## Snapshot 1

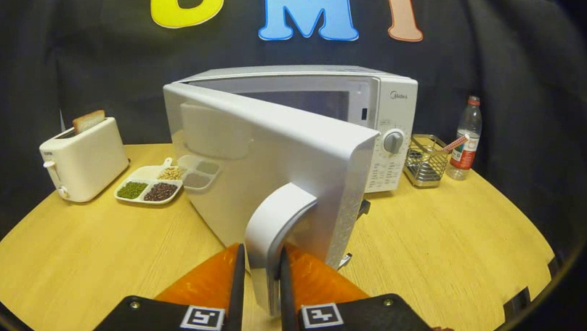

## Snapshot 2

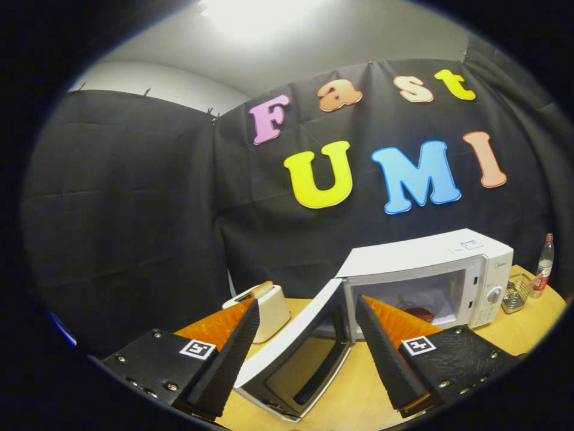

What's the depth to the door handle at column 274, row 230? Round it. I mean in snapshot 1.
5 inches
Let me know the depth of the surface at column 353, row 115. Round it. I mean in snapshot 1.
15 inches
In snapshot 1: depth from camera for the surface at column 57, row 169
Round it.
12 inches
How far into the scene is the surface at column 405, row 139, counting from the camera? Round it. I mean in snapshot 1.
15 inches
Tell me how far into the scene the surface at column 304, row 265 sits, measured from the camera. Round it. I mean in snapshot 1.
5 inches
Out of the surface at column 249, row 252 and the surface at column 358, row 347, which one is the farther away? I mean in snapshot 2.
the surface at column 249, row 252
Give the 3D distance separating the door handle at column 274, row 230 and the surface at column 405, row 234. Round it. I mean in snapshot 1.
12 inches
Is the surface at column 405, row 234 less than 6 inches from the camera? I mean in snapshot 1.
no
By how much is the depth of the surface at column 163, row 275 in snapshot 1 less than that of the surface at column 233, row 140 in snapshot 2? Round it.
30 inches
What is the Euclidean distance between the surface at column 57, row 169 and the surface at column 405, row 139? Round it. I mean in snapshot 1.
27 inches
